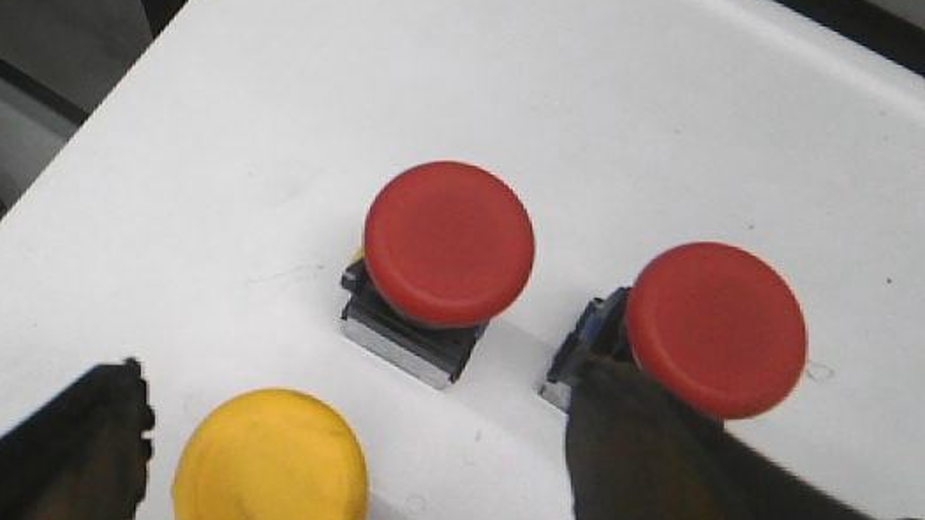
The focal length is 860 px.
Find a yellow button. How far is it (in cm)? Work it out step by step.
Position in the image: (272, 490)
Edges: (173, 490), (369, 490)
Span in the image = 369 − 173 = 196 px
True span ≈ 3.8 cm
Depth = focal length × true span ÷ span in the image = 860 × 3.8 ÷ 196 = 16.7 cm
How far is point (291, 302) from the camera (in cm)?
25.9
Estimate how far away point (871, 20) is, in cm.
30.4
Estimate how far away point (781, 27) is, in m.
0.31
